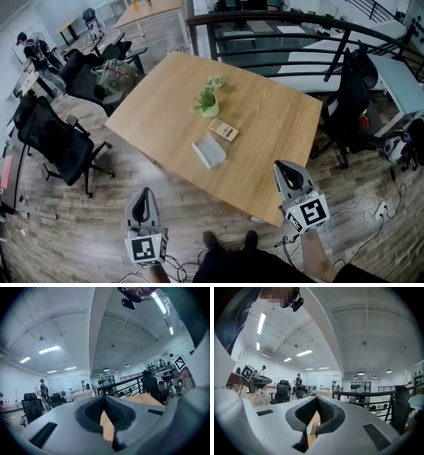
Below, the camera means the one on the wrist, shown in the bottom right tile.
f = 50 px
From where the picture was taken, the spot at [272, 365] is about 13 feet away.
From where the picture was taken, the spot at [335, 333] is about 7 feet away.
From where the picture was taken, the spot at [341, 338] is about 7 feet away.
From where the picture was taken, the spot at [356, 400] is about 18 feet away.
From where the picture was taken, the spot at [329, 369] is about 19 feet away.
From where the picture was taken, the spot at [320, 381] is about 19 feet away.
The camera is separated from the spot at [295, 341] by 9 feet.
